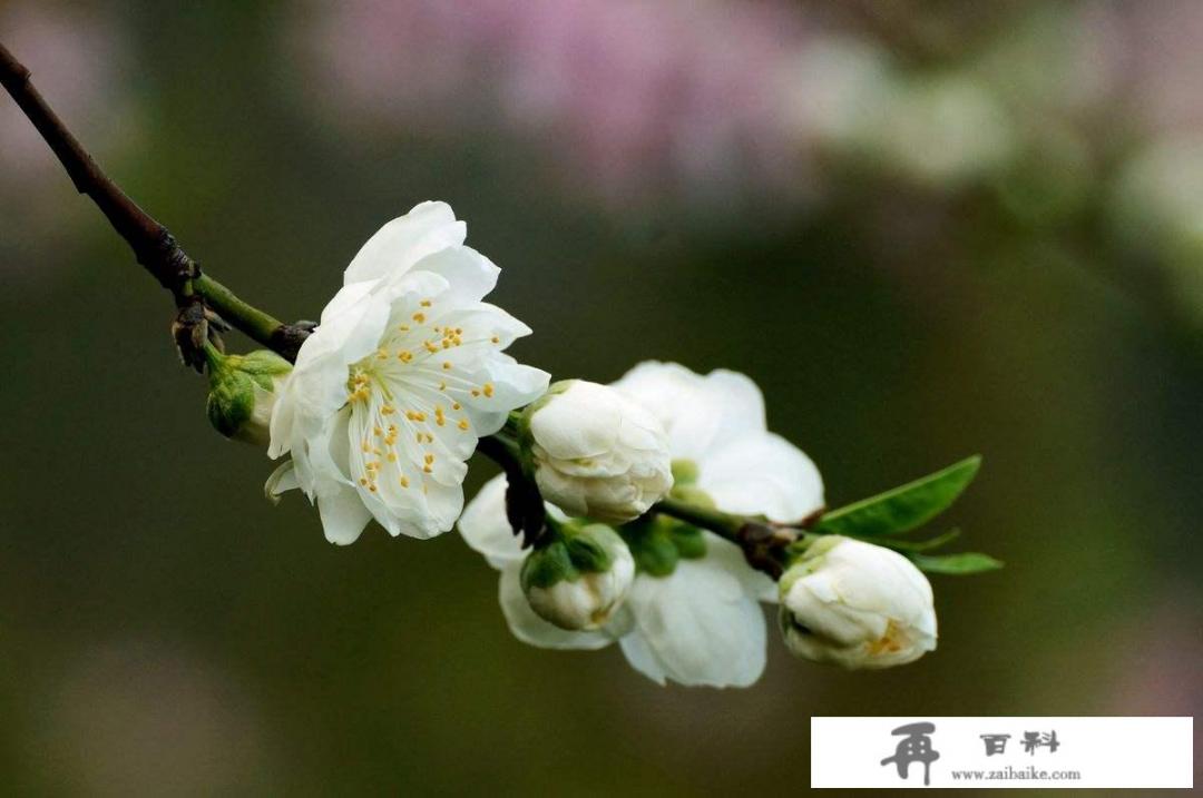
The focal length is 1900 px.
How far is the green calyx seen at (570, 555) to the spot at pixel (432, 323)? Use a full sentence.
As the crow flies, the green calyx seen at (570, 555) to the spot at pixel (432, 323) is 32mm.
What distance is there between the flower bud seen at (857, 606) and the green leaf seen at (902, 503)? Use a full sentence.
The direct distance between the flower bud seen at (857, 606) and the green leaf seen at (902, 503) works out to 23mm.
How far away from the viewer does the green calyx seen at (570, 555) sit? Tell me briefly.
The green calyx seen at (570, 555) sits 218mm from the camera.
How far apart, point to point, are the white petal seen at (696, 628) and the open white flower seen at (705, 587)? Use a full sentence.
In the real scene, the white petal seen at (696, 628) and the open white flower seen at (705, 587) are separated by 5mm, point to point.
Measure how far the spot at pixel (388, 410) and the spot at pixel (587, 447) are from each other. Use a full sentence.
As the crow flies, the spot at pixel (388, 410) to the spot at pixel (587, 447) is 26mm.
